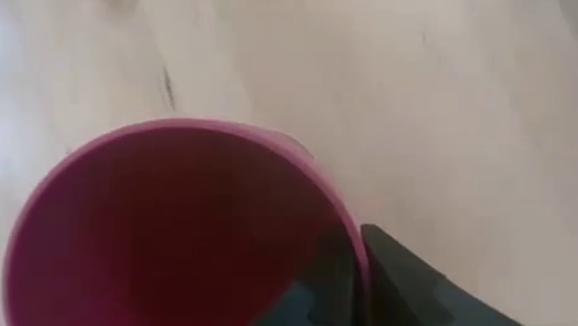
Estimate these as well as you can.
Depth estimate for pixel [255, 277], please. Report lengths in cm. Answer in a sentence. The estimated depth of pixel [255, 277] from the camera is 13.9 centimeters.
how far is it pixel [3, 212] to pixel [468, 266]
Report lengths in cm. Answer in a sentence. In the real scene, pixel [3, 212] and pixel [468, 266] are separated by 31.3 centimeters, point to point.
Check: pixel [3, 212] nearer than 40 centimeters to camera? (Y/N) Y
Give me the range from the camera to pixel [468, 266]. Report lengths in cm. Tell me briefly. The camera's distance to pixel [468, 266] comes out to 22.0 centimeters.
